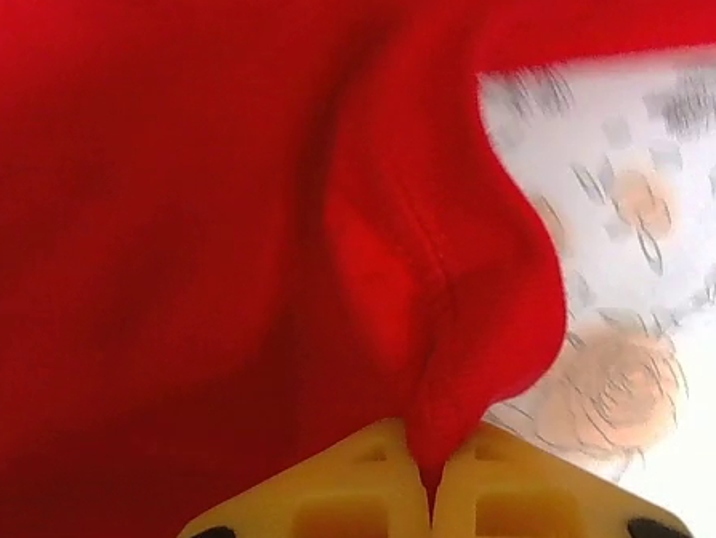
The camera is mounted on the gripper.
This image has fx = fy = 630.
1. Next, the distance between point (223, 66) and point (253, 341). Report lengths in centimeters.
They're about 6.3 cm apart.
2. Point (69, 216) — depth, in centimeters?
I'd say 14.8 cm.
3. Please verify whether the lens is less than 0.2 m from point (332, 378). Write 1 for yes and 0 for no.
1
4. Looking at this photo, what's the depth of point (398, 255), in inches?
That's 5.0 in.
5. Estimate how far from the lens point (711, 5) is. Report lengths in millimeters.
It's about 127 mm away.
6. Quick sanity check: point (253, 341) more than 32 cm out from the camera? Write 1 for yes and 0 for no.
0
